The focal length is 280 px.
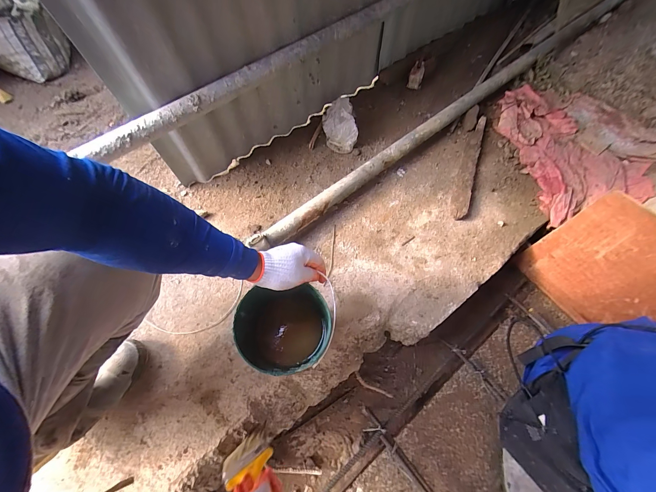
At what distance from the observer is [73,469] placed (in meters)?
0.57

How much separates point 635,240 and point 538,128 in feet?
1.69

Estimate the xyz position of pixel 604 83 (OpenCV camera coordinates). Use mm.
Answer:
(1060, -626, 1075)

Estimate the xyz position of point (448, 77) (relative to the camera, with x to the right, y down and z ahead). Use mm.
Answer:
(471, -661, 1097)

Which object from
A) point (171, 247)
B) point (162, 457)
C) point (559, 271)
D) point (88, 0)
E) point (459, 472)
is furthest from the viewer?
point (559, 271)

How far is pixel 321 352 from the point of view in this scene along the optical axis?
0.50m

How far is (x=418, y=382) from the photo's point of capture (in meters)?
0.81

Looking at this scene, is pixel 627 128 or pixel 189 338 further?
pixel 627 128

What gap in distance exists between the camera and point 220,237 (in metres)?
0.45

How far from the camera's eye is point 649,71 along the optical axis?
1.11m

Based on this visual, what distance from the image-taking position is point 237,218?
80.7 cm

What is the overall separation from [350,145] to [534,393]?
774 millimetres

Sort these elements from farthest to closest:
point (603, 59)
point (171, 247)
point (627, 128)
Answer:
1. point (603, 59)
2. point (627, 128)
3. point (171, 247)

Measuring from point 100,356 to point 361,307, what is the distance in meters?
0.53

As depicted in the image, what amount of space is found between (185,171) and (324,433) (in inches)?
32.01

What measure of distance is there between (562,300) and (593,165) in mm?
444

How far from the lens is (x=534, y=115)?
3.087ft

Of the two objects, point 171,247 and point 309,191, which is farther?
point 309,191

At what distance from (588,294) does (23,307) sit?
3.831 ft

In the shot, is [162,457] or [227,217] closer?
[162,457]

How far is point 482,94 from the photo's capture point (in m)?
0.99

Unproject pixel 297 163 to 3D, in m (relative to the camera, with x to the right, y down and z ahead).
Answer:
(-0.098, -0.263, 0.890)

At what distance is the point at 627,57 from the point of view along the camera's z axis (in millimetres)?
1144
